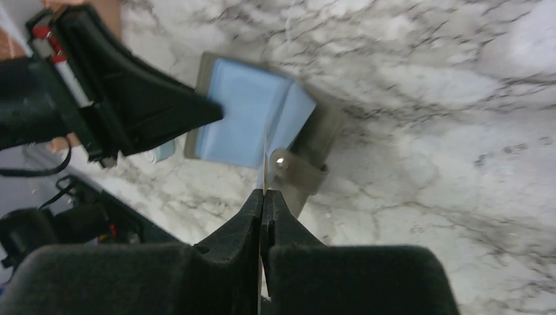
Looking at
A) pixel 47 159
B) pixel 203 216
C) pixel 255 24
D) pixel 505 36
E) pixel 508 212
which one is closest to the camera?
pixel 505 36

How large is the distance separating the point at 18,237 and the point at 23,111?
301 millimetres

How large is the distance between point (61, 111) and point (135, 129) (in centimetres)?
5.1

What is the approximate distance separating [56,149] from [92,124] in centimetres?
18.7

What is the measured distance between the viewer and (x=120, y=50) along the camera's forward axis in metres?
0.199

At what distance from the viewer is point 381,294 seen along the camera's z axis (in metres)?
0.031

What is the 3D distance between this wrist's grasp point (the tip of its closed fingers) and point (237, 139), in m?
0.129

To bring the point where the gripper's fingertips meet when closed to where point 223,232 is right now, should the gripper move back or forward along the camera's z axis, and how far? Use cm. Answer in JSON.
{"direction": "back", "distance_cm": 6.2}

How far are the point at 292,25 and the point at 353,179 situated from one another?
14.2 cm

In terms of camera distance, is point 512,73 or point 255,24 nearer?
point 512,73

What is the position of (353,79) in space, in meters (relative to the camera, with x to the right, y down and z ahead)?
(0.058, -0.064, 0.226)

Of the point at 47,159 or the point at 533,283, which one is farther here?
the point at 47,159

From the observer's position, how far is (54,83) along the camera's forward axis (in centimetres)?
16.8

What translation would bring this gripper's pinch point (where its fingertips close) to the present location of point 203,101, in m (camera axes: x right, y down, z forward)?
(-0.057, -0.067, 0.087)

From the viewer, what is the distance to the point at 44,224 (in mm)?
400

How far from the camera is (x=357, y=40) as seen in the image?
0.216 meters

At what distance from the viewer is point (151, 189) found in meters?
0.412

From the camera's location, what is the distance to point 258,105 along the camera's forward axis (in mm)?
256

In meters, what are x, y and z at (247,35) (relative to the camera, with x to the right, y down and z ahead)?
(-0.030, -0.115, 0.262)

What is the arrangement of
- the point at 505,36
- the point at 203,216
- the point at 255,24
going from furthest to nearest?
the point at 203,216
the point at 255,24
the point at 505,36

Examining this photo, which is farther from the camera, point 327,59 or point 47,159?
point 47,159

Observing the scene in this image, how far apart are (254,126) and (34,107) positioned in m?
0.158

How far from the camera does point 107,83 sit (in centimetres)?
19.3

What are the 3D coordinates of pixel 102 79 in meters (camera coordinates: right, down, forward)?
(-0.118, -0.054, 0.188)

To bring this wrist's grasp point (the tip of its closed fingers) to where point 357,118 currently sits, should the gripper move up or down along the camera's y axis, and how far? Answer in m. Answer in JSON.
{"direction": "up", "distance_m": 0.052}

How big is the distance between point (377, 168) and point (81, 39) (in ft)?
0.745

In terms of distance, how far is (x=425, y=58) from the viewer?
19.8cm
